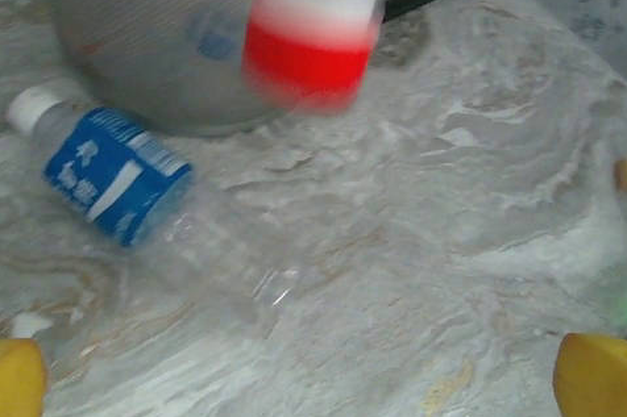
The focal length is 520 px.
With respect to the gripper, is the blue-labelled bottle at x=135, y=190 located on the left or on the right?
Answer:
left
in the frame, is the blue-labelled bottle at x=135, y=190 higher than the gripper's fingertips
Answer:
yes
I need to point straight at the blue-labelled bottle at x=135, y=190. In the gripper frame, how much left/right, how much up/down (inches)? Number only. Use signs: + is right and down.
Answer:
[-3.6, 2.6]
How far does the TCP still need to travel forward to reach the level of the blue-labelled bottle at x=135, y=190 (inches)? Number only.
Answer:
7.6
